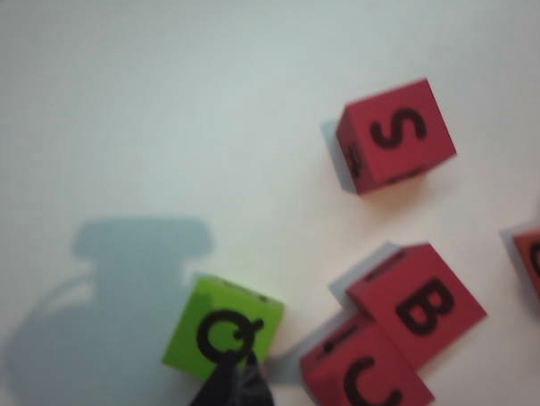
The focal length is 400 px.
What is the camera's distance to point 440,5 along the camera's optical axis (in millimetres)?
297

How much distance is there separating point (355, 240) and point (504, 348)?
0.12 m

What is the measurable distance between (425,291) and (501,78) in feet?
0.57

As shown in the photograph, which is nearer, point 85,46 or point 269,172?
point 269,172

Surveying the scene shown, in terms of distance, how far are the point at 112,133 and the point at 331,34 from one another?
174 millimetres

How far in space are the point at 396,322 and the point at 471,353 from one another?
8.4 cm

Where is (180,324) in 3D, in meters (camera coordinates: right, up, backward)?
(-0.049, -0.066, -0.223)

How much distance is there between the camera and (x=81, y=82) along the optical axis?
300 millimetres

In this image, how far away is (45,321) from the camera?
0.900 ft

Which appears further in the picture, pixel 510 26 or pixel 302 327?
pixel 510 26

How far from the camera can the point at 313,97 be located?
291mm

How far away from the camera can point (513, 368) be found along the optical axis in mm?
261

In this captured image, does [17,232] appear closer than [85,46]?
Yes

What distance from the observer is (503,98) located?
0.28m

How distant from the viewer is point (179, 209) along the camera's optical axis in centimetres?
28.3

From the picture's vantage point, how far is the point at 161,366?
0.879ft

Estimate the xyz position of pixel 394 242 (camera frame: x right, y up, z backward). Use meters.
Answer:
(0.084, -0.027, -0.274)

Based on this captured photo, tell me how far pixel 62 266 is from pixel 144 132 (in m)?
0.11

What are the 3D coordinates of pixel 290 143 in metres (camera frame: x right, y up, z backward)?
(0.015, 0.042, -0.287)

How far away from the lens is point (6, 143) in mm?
295

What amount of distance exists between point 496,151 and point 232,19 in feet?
0.70
